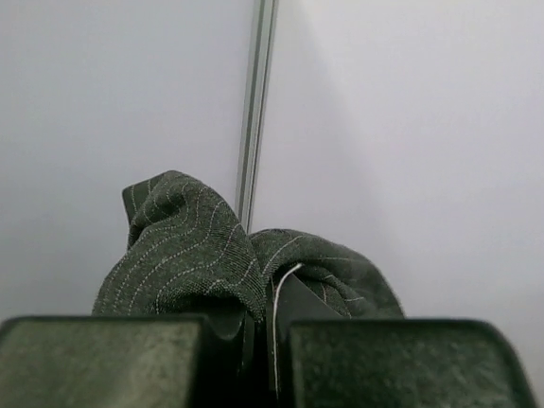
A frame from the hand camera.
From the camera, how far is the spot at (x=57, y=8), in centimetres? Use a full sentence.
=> The depth of the spot at (x=57, y=8) is 58.7 cm.
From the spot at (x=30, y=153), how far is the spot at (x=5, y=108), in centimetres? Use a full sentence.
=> The spot at (x=30, y=153) and the spot at (x=5, y=108) are 8.8 cm apart.
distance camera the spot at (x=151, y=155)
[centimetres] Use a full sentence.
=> From where the picture was taken, the spot at (x=151, y=155) is about 69.5 cm away.
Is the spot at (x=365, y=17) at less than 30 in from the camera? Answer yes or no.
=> Yes
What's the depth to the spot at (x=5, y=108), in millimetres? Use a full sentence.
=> In this image, the depth of the spot at (x=5, y=108) is roughly 655 mm.
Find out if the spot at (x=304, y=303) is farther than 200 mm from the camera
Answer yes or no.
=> No
